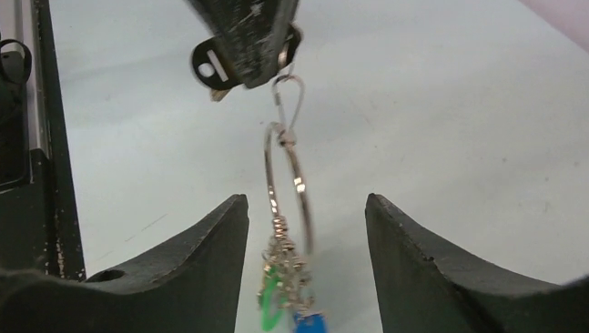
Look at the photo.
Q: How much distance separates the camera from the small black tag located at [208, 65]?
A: Approximately 16 cm.
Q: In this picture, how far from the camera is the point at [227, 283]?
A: Approximately 11 cm.
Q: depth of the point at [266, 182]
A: Approximately 39 cm.
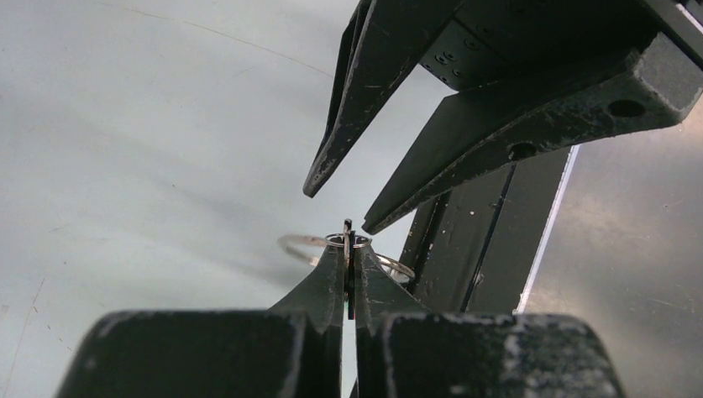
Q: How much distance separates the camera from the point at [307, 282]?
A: Approximately 9 cm.
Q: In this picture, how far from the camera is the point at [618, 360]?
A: Approximately 42 cm.
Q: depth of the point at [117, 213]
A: Approximately 34 cm.
